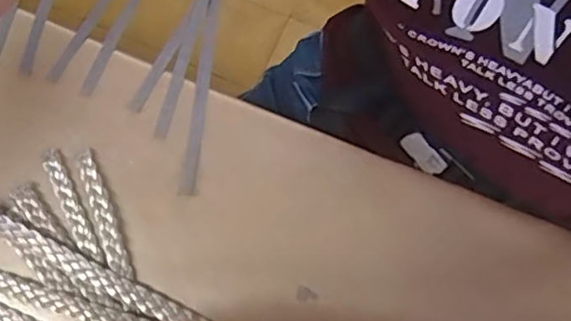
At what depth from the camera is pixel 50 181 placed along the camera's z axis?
1.177 ft

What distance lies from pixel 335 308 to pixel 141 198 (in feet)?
0.431

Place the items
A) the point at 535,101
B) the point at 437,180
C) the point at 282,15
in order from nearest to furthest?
the point at 535,101 → the point at 437,180 → the point at 282,15

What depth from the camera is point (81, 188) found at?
1.176 ft

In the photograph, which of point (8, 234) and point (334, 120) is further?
point (334, 120)

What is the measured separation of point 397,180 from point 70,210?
0.678 feet

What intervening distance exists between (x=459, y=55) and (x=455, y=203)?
0.152 meters

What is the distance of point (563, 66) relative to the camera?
0.822ft

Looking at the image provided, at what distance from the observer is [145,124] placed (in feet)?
1.254

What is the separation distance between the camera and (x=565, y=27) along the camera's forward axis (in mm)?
239

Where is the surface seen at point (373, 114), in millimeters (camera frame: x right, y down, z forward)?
(59, -34, 438)

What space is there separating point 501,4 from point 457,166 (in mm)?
178

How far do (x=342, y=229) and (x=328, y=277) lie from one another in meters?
0.030

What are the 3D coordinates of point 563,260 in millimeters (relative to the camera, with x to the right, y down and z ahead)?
(160, 57, 406)

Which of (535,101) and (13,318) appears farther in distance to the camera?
(13,318)

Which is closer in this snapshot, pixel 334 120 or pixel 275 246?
pixel 275 246

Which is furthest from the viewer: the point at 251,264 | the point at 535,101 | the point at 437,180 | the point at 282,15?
the point at 282,15

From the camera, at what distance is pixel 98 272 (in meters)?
0.338

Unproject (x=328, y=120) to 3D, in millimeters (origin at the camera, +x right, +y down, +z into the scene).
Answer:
(29, -30, 451)

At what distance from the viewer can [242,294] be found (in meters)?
0.361

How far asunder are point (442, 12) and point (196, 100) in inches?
7.27

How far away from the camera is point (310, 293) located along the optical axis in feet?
1.210

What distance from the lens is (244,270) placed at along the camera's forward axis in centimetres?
36.5
